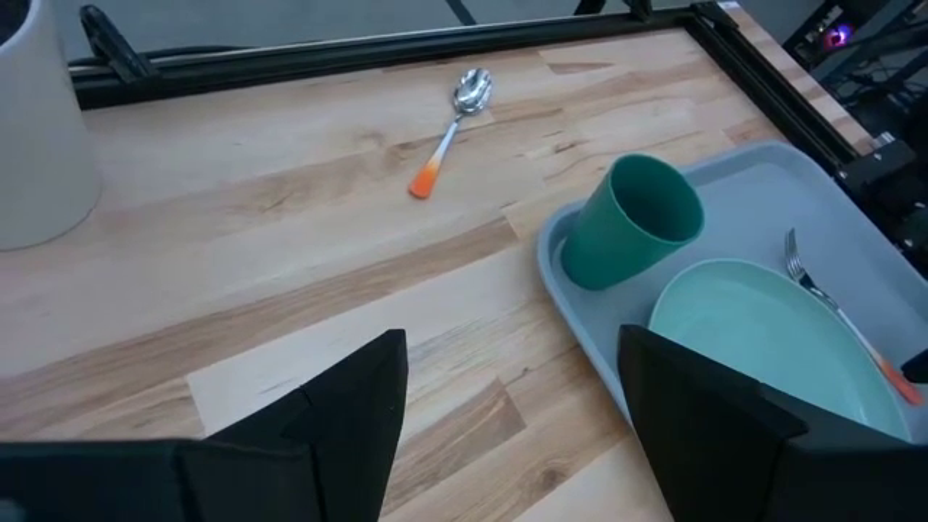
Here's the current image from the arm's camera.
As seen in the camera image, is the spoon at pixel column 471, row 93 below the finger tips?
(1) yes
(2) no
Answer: 2
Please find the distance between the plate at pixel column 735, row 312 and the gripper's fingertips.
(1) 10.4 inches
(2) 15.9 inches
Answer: 2
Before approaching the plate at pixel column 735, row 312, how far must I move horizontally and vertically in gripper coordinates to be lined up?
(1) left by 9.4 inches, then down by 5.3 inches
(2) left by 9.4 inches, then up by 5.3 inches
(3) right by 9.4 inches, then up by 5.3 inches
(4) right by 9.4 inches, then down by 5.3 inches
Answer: 4
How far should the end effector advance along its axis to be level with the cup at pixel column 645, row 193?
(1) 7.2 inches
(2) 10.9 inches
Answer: 2
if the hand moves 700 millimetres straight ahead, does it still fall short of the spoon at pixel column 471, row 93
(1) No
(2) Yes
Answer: 1
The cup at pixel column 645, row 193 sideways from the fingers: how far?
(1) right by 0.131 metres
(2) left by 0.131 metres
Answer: 1
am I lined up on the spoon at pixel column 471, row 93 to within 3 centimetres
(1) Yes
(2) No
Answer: 2
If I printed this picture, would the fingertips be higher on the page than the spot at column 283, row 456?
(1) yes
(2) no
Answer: 1
